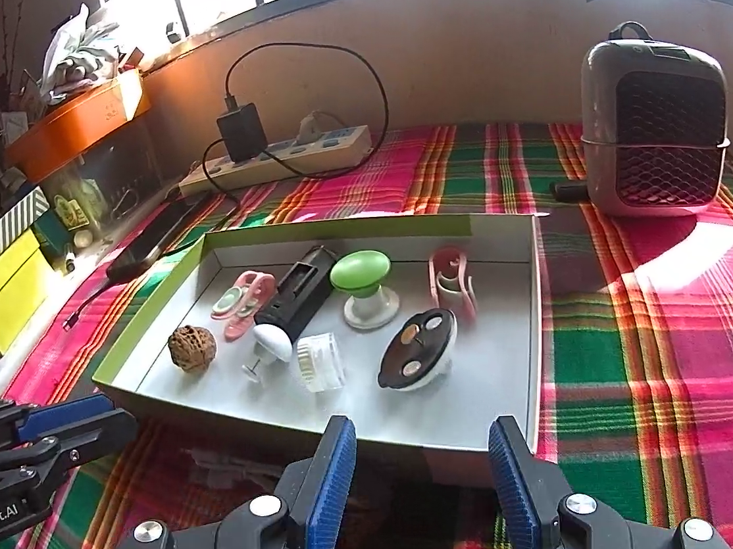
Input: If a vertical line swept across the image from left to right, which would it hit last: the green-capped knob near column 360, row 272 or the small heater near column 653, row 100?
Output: the small heater
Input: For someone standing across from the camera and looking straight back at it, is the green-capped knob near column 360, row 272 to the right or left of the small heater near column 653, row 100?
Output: right
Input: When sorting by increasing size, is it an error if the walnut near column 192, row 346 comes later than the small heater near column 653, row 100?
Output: yes
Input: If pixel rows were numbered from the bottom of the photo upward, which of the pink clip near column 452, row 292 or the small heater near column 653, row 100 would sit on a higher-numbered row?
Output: the small heater
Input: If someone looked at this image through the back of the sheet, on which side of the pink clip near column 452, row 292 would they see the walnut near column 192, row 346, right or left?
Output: right
